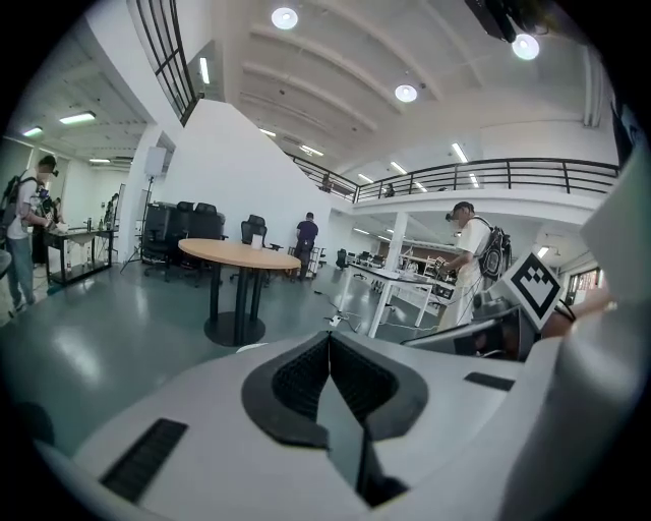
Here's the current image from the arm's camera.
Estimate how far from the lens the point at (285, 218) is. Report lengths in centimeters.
333.7 centimeters
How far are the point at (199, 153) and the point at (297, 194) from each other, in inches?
91.3 inches
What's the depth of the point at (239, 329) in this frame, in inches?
41.1 inches
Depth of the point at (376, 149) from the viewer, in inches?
204.7 inches
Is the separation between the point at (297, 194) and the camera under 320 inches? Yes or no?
Yes
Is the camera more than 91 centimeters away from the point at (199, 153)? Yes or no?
Yes
